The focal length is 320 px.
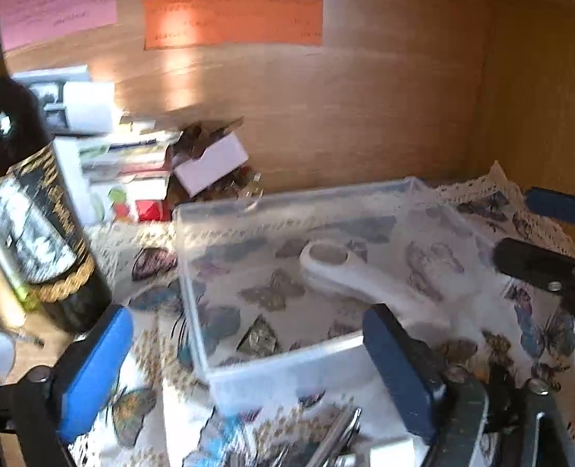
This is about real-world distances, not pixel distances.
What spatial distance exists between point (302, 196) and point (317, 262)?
0.062 m

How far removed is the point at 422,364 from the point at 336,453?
141mm

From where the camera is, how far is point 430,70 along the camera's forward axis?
0.402m

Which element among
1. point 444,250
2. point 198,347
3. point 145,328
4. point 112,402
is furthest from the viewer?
point 444,250

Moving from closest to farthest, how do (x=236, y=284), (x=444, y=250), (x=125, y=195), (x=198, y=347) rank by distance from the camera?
(x=198, y=347) → (x=125, y=195) → (x=236, y=284) → (x=444, y=250)

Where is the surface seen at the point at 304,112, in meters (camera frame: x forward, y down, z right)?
(0.386, -0.152, 0.024)

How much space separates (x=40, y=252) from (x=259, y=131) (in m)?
0.286

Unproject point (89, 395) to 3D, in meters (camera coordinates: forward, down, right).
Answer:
(0.071, 0.048, -0.055)

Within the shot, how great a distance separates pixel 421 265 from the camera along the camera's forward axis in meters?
0.331

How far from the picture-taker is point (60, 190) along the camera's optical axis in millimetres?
179

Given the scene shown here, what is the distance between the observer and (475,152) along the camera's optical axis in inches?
19.39

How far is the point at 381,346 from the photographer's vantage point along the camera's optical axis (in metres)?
0.099

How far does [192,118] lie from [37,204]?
223 millimetres

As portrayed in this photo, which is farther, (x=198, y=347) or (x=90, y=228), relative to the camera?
(x=90, y=228)

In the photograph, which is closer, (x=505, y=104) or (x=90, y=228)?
(x=90, y=228)

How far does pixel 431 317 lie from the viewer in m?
0.250

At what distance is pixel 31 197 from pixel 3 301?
13.8 centimetres

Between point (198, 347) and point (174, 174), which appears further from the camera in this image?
point (174, 174)

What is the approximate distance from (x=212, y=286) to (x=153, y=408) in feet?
0.416

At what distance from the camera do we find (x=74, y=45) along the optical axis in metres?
0.241

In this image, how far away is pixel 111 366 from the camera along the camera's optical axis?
0.088 metres

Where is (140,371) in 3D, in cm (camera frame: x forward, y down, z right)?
(20.8, 10.6, -10.8)

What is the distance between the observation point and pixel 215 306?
266 mm
